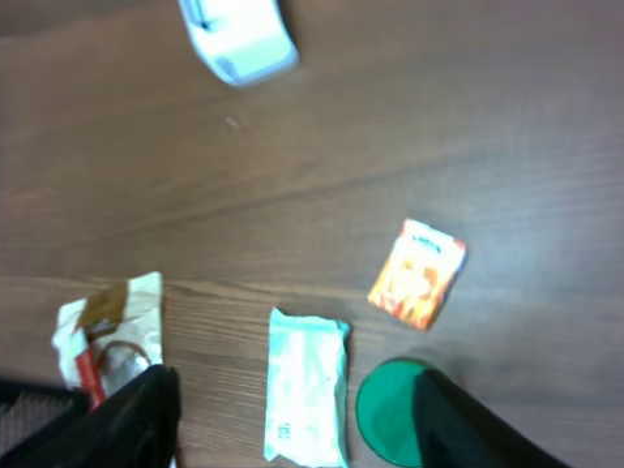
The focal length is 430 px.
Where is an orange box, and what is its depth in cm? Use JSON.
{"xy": [424, 261], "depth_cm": 33.3}
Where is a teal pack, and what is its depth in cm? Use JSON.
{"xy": [308, 356], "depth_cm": 35.6}
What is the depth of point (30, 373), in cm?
52.4
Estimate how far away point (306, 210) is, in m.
0.409
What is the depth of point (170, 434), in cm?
9.1
